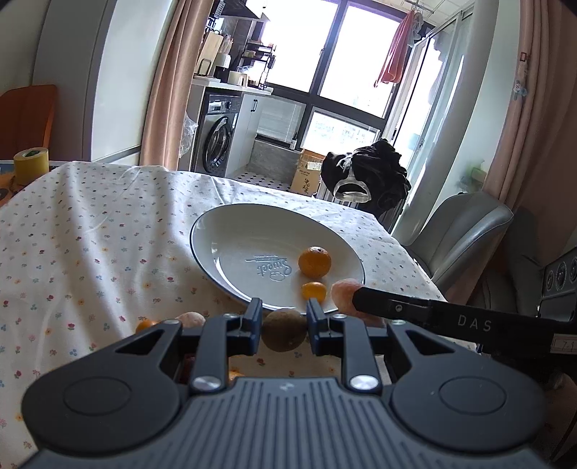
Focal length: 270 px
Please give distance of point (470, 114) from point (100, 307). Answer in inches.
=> Approx. 57.7 inches
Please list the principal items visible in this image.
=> Plate, round fruits, table, gripper, chairs, curtains, washing machine, roll of tape
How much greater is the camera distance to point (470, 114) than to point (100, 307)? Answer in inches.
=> Approx. 30.1 inches
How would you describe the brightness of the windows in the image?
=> Very bright and overexposed
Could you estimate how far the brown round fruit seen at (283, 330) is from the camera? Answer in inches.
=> Approx. 4.9 inches
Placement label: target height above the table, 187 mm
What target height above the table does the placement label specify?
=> 187 mm
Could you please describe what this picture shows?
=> A black robotic gripper is positioned over a table with a white plate and several round fruits, in a bright room with large windows and a washing machine in the background.
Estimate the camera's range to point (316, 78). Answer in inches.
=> Approx. 93.7 inches
